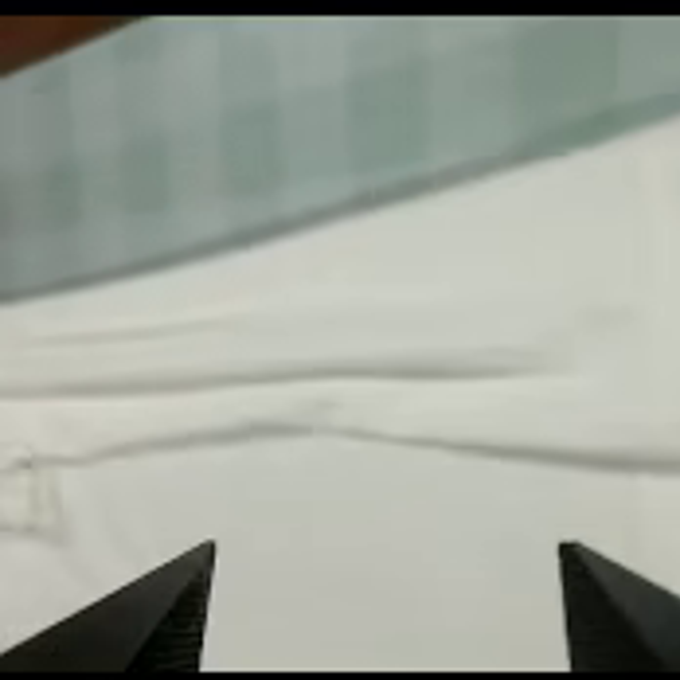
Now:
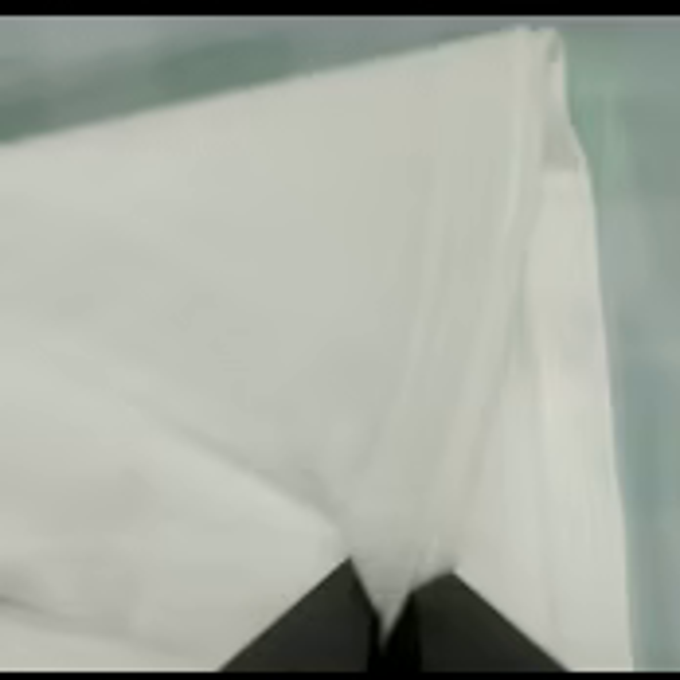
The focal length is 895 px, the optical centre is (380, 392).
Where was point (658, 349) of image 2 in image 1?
out of view
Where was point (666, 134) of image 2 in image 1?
out of view
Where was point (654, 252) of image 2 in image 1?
out of view
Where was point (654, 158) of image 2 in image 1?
out of view
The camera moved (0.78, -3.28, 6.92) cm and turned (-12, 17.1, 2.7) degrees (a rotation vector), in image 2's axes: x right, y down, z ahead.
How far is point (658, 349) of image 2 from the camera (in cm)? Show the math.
In image 1: out of view, so can't triangulate
Depth ≈ 22.3 cm
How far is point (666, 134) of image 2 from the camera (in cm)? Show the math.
In image 1: out of view, so can't triangulate
Depth ≈ 20.7 cm
